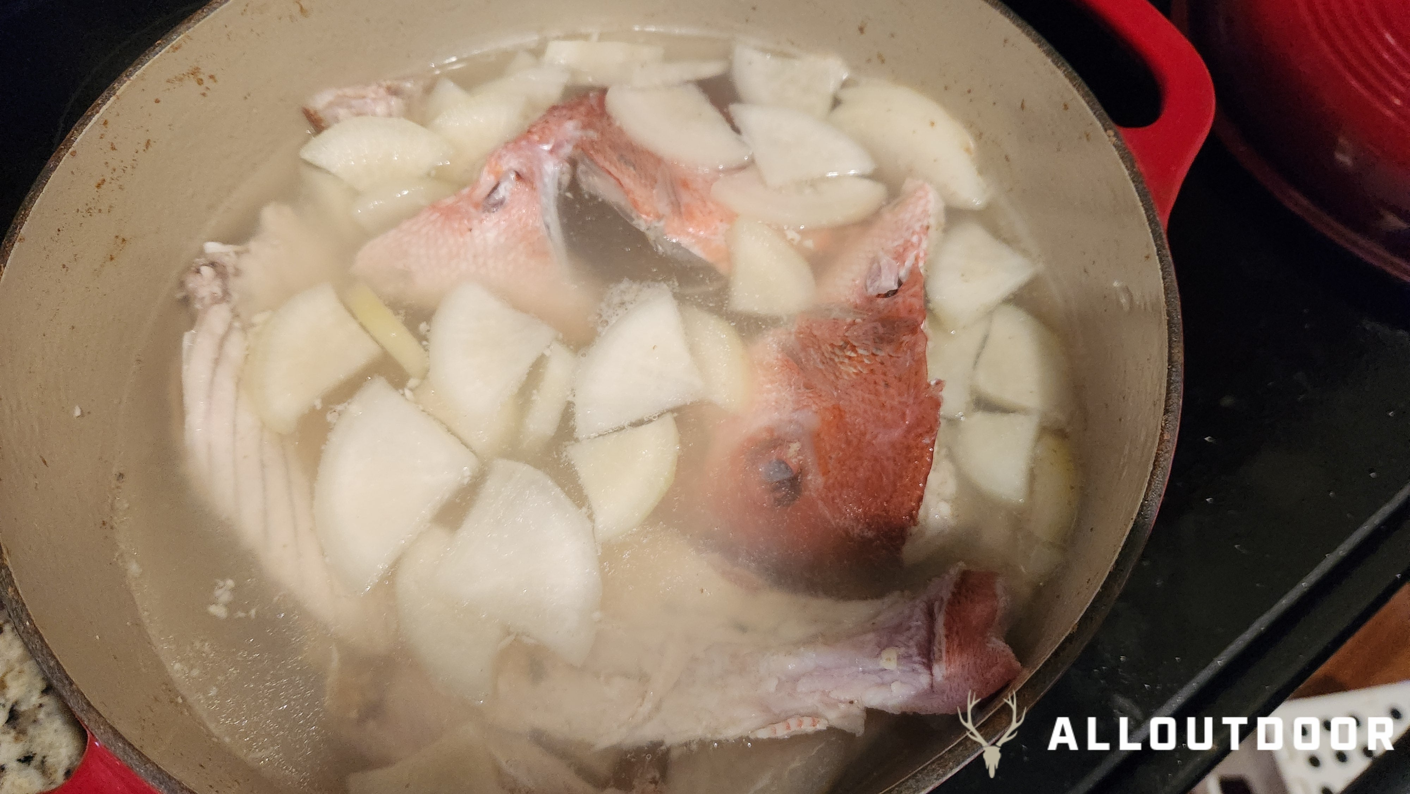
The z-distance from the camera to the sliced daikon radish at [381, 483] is 9.4 in.
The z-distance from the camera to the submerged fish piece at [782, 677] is 8.8 in.
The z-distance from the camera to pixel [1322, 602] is 9.6 in.
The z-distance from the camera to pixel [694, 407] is 9.9 in.
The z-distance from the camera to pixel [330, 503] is 9.4 in.
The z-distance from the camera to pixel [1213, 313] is 10.9 in.
